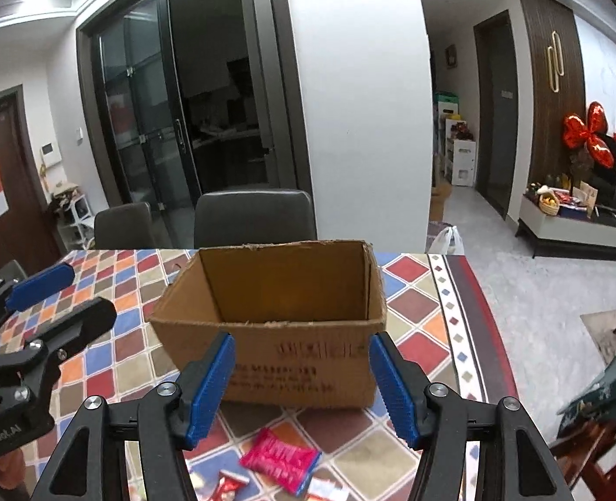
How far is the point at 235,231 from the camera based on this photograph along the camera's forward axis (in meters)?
0.704

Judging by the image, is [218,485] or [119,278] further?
[119,278]

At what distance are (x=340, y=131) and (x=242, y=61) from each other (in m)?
2.615

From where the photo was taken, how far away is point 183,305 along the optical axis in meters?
0.295

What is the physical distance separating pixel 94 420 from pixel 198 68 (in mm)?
3966

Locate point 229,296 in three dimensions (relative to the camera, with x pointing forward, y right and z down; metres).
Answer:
(0.381, -0.116, 0.067)

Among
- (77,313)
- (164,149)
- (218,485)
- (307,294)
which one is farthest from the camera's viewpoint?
(164,149)

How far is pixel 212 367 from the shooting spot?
87mm

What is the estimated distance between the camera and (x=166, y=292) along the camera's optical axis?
268 mm

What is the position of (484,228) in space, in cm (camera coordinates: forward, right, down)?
(201.6, 155.3, -20.9)

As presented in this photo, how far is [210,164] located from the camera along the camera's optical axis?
3.129 m

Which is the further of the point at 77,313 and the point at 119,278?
the point at 119,278

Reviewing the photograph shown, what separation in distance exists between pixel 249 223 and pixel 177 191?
1203mm

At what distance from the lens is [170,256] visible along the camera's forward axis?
65.5 centimetres

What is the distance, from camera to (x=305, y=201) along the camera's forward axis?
0.637 metres

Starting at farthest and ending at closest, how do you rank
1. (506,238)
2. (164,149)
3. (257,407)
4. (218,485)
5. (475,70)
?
(475,70)
(506,238)
(164,149)
(257,407)
(218,485)

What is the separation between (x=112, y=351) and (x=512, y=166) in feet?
9.732

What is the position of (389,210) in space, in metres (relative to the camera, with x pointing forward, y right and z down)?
(1.295, 0.405, -0.201)

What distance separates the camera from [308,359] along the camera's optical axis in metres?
0.226

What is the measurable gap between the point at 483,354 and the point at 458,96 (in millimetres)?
3853

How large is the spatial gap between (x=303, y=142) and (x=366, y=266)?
1024 mm

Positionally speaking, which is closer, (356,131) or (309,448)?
(309,448)

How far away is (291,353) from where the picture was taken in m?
0.224
